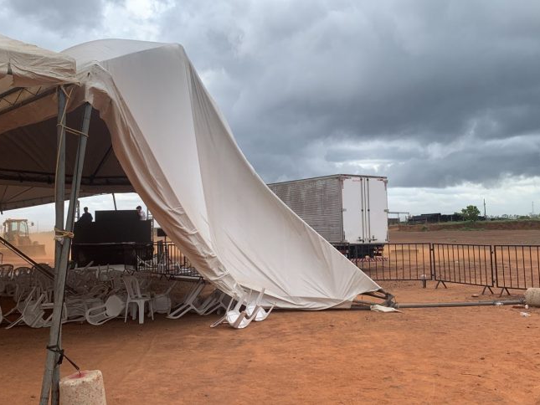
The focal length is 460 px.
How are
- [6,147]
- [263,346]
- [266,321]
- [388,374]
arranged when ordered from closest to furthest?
1. [388,374]
2. [263,346]
3. [266,321]
4. [6,147]

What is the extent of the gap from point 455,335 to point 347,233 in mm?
9273

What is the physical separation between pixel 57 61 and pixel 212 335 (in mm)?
4207

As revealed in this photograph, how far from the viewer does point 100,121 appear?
9.65 meters

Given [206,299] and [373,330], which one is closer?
[373,330]

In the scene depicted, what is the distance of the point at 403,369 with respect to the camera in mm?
4909

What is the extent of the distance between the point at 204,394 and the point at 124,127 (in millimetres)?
3313

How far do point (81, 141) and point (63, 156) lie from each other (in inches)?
9.4

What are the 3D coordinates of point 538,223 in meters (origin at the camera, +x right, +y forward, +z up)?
(22.86, 38.57, -1.82)

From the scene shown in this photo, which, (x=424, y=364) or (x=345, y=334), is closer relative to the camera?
(x=424, y=364)

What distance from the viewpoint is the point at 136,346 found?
6147mm

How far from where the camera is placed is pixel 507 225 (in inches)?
1592

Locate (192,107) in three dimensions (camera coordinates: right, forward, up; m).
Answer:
(-1.32, 7.83, 1.63)

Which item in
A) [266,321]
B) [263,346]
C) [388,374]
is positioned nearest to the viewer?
[388,374]

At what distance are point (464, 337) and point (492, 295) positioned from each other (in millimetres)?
4465

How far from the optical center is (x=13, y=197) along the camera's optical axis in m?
16.6

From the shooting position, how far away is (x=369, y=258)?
53.4 ft

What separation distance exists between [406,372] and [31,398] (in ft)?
12.0

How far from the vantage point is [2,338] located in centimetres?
669

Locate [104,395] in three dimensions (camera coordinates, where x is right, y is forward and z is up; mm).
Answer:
(-1284, 3555, -1495)

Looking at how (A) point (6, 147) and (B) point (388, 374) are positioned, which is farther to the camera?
(A) point (6, 147)

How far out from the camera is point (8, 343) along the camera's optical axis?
6.37m

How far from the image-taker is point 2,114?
5276mm
